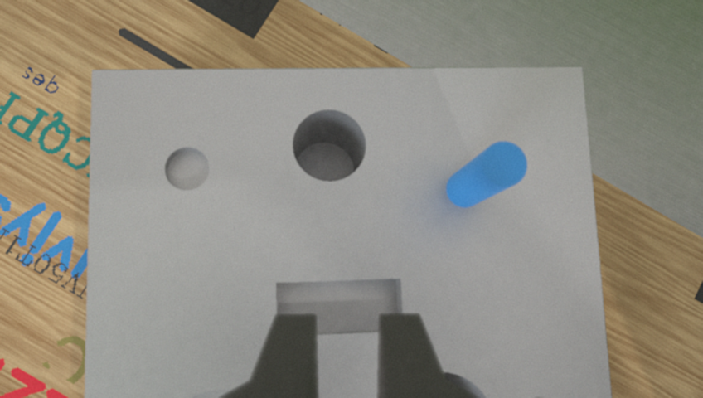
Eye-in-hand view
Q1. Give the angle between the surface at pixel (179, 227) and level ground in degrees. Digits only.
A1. 0

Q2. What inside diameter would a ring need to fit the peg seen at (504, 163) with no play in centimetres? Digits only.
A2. 1.1

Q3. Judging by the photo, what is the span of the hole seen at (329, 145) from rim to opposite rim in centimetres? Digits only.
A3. 2.2

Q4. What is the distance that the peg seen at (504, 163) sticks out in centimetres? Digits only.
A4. 3.8

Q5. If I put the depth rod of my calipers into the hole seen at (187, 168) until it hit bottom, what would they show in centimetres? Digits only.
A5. 0.5

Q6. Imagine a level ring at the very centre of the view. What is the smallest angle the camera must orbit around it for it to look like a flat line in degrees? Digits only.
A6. 81

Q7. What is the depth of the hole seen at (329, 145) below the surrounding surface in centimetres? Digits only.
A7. 4.2

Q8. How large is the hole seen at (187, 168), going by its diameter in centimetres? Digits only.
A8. 1.3

